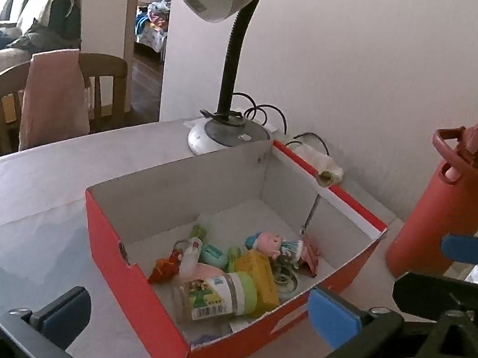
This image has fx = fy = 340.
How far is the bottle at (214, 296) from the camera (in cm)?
33.1
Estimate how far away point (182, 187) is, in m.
0.421
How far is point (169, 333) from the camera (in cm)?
24.4
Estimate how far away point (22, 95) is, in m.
0.881
